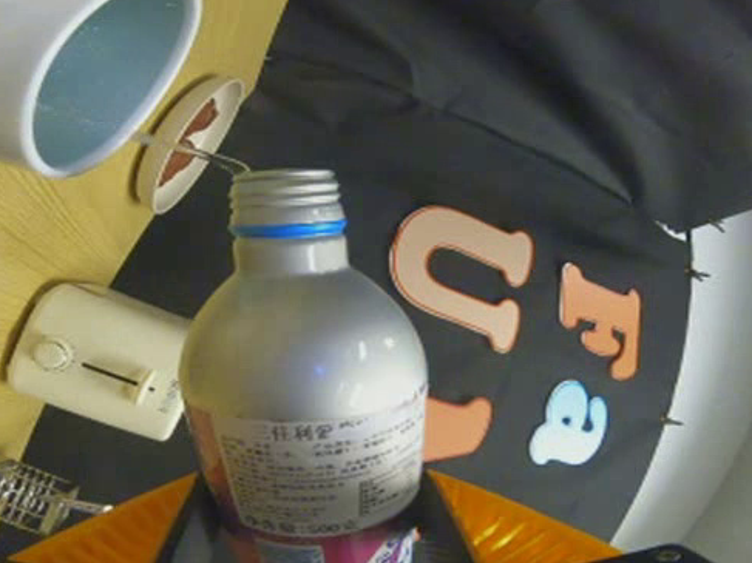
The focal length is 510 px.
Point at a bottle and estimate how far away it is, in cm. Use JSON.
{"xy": [306, 357], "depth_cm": 10.4}
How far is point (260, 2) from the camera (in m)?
0.54
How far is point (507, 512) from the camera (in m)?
0.11
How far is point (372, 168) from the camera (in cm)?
95.6
